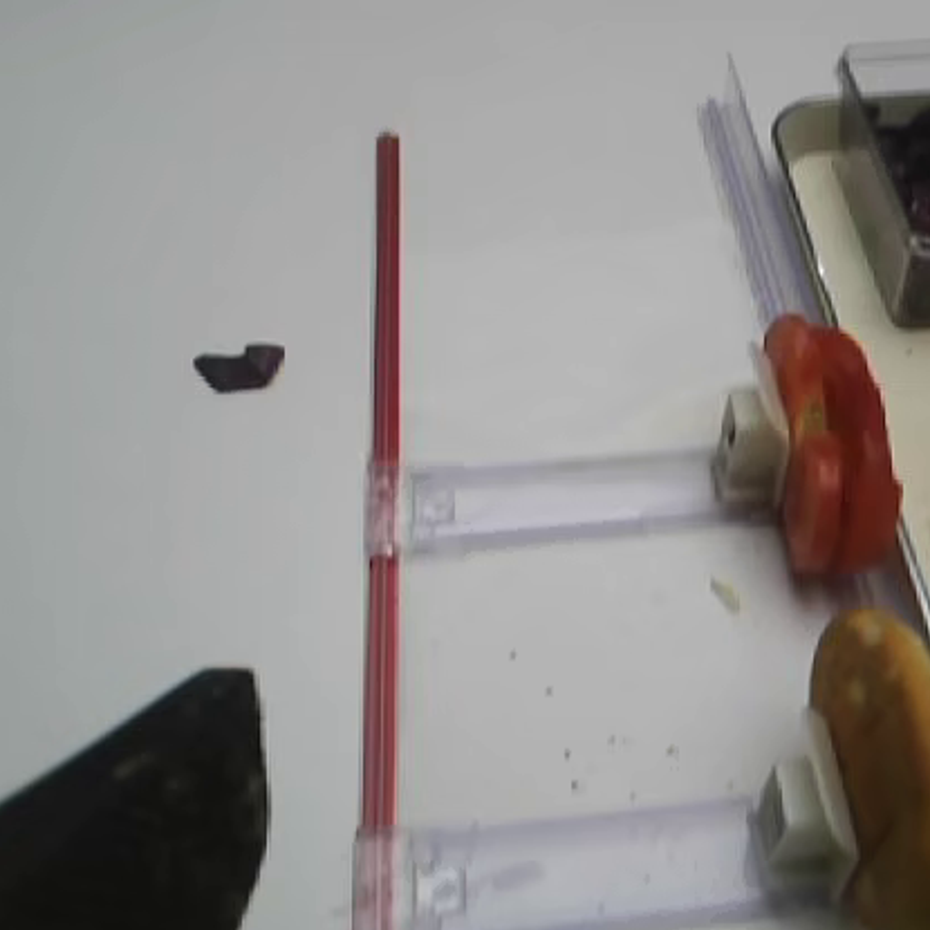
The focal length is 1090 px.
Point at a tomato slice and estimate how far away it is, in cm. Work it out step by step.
Position in the image: (814, 494)
Edges: (814, 433), (814, 572)
Apparent size = 572 - 433 = 139 px
Real size ≈ 4.7 cm
Distance = focal length * real size / apparent size = 1090 * 4.7 / 139 = 36.9 cm
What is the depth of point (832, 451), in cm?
36.2
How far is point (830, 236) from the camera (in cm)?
50.6
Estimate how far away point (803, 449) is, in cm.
36.7
